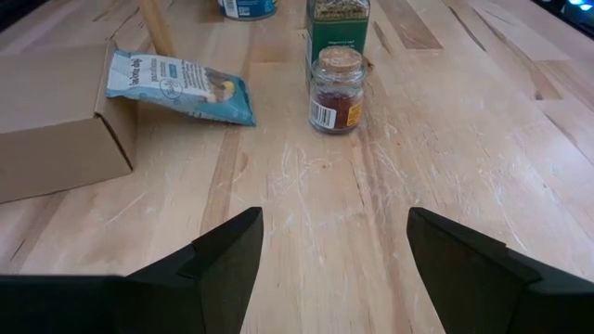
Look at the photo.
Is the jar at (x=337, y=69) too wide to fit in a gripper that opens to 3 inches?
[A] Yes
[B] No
B

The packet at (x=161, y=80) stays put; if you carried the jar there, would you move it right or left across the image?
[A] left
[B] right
A

